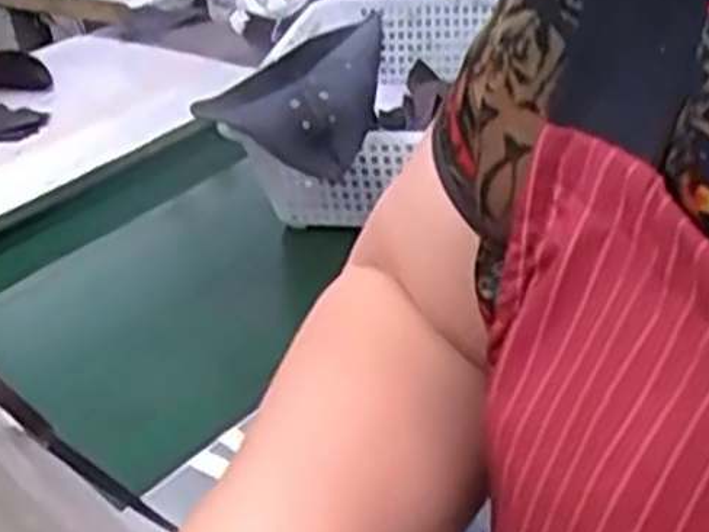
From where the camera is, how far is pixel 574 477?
0.252 metres

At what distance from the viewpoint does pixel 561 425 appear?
0.259 m

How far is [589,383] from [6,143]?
990 millimetres

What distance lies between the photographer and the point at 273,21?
1350 millimetres

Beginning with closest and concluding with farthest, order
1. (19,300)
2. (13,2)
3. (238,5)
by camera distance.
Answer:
(19,300)
(238,5)
(13,2)

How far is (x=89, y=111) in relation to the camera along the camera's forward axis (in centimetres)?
118.8

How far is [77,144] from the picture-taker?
1150 mm

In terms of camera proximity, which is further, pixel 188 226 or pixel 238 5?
pixel 238 5

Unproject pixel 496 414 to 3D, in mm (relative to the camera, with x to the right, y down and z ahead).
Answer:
(39, 41, 286)

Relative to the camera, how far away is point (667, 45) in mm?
241

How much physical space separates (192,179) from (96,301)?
174 millimetres

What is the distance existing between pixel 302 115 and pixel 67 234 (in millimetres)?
321

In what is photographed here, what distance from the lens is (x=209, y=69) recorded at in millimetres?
1298

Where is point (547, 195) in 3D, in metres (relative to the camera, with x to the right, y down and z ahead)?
(0.049, -0.018, 0.266)

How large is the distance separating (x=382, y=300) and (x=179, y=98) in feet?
3.148

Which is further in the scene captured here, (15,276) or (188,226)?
(188,226)

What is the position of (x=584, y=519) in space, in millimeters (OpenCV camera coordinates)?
(54, 60, 247)

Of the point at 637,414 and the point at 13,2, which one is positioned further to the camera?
the point at 13,2

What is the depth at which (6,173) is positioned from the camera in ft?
3.559

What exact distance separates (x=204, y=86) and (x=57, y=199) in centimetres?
32.8

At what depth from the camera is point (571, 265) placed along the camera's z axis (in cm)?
25.7

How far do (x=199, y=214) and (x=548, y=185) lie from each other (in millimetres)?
837

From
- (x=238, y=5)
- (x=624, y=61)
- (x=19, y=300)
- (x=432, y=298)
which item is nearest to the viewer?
(x=624, y=61)
